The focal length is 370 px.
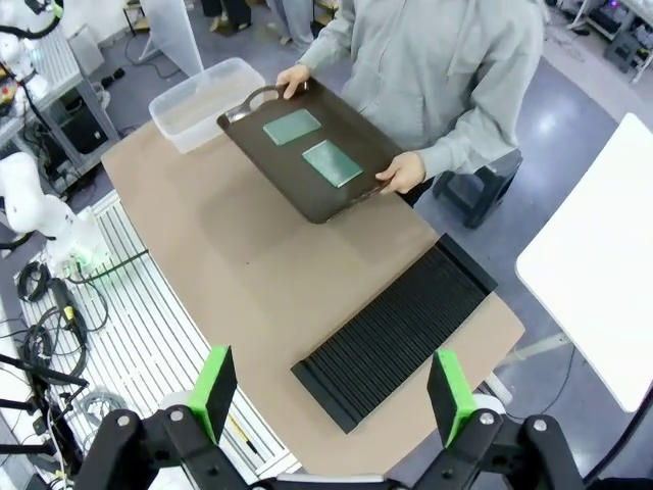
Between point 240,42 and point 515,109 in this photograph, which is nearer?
point 515,109

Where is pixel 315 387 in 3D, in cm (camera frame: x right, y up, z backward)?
(-2.1, -27.2, -70.8)

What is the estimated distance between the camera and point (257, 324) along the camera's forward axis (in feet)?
2.645

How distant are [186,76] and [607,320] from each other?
2.780 m

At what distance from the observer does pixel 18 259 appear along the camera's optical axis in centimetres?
182.7

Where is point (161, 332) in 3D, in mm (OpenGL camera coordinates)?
(-455, -219, -929)

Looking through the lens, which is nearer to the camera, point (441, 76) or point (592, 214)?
point (441, 76)

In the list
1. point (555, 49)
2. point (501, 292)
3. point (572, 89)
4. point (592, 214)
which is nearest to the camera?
point (592, 214)

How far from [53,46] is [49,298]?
5.692ft

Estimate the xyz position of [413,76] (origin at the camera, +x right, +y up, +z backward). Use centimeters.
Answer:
(19.0, 38.4, -71.7)

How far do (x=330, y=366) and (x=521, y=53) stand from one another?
29.47 inches

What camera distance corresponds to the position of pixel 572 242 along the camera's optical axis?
2.877 ft

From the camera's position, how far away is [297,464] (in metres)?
0.794

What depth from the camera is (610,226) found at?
0.899m

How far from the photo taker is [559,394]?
1.502m

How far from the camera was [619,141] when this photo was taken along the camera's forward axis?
1.043 metres

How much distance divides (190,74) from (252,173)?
6.001 ft

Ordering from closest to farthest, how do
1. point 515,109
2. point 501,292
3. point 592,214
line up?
point 515,109 < point 592,214 < point 501,292

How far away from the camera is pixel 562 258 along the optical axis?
2.813ft

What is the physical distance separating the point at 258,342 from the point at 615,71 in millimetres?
4298

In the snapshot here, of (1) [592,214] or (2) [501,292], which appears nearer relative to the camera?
(1) [592,214]

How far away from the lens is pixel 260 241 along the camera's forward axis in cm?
88.5

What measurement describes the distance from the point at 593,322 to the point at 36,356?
161.2cm
